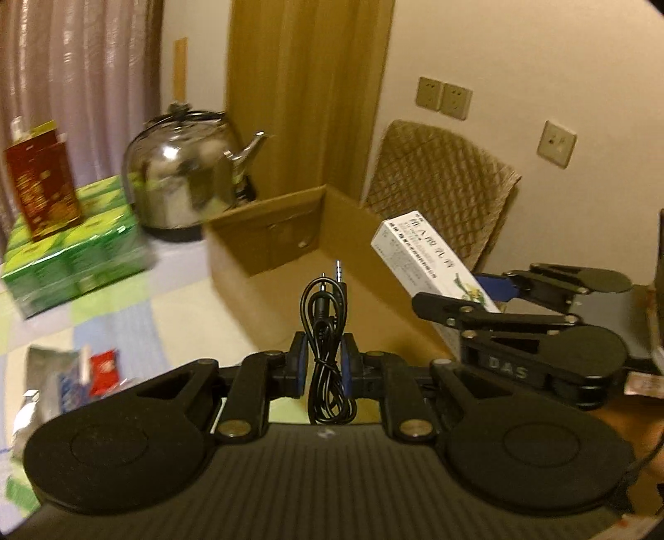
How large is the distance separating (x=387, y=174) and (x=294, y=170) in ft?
0.911

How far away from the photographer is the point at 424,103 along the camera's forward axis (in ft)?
2.546

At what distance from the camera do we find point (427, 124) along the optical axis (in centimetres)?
77.3

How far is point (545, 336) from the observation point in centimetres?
11.8

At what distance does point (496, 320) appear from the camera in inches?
5.64

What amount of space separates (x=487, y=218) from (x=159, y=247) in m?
0.732

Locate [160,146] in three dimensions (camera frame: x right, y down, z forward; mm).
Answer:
(-302, -215, 476)

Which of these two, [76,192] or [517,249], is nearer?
[76,192]

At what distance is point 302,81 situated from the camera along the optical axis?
68.9 cm

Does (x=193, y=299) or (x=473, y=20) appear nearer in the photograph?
(x=193, y=299)

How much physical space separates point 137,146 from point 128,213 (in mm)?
145

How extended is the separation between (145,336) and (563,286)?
474mm

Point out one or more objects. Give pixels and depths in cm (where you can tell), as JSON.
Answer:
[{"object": "foil pouch", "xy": [46, 366]}, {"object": "table", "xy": [137, 308], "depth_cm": 41.2}, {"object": "ointment box", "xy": [428, 260], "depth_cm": 21.2}, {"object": "steel kettle", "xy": [187, 183], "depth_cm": 51.6}, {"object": "small red packet", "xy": [104, 366], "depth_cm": 30.7}, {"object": "cardboard box", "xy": [266, 237], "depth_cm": 47.3}]

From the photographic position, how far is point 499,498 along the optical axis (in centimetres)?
3.6

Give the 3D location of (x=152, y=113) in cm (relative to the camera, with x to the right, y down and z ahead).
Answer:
(-80.3, -69.8, 113.9)

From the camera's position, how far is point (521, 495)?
0.112 feet

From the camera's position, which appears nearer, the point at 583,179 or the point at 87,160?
the point at 583,179

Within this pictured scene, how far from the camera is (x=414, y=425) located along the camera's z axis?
0.061 metres
